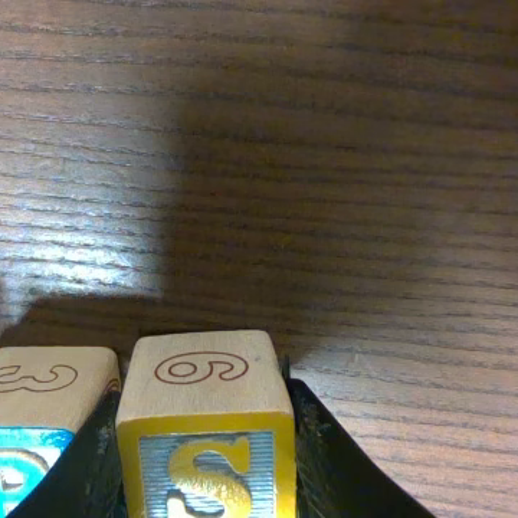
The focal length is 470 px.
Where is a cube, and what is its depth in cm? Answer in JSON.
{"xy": [206, 416], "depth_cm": 7.6}
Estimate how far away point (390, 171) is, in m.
0.092
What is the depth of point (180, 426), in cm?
7.6
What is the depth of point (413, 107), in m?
0.088
